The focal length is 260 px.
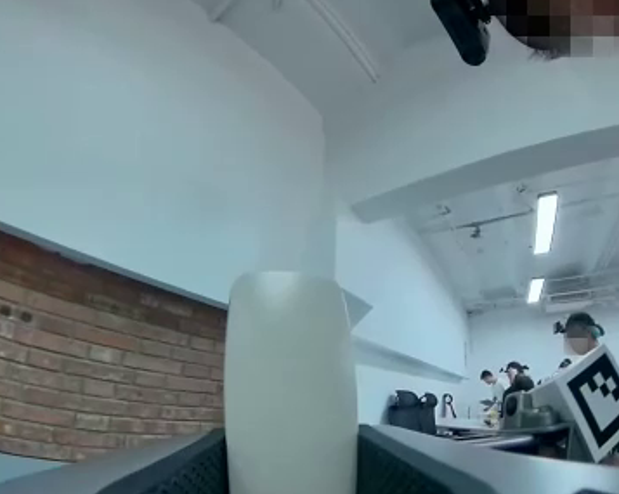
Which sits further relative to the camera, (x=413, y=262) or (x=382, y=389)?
(x=413, y=262)

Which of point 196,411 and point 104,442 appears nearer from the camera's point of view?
point 104,442

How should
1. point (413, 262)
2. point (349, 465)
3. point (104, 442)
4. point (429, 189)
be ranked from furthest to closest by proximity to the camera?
point (413, 262) → point (429, 189) → point (104, 442) → point (349, 465)

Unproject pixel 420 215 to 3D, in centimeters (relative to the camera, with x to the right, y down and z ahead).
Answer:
(126.6, -38.1, 296.3)

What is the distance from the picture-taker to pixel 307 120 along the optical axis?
1.854 meters

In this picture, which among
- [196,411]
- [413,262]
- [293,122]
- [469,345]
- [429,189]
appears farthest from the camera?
[469,345]

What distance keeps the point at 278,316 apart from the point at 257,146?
141.3 centimetres

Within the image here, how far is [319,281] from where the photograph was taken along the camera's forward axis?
0.341 feet

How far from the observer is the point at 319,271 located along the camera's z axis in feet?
4.275

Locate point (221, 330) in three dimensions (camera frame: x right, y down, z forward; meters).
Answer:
(-0.387, 0.357, 1.060)

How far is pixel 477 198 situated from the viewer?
103.73 inches

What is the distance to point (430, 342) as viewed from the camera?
283.4cm

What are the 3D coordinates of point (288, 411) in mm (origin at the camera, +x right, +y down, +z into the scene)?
(-6, 55, 76)

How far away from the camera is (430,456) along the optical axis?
54 millimetres

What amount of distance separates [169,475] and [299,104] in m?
2.081

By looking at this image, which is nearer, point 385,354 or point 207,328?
point 207,328

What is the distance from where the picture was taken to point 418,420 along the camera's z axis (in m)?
2.148

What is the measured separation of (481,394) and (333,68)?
5841 millimetres

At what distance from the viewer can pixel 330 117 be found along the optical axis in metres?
1.998

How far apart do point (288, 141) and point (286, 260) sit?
77.0 cm

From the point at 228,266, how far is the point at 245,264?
9.0 cm

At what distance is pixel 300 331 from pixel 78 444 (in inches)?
39.86

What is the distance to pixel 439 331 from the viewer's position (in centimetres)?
319.8
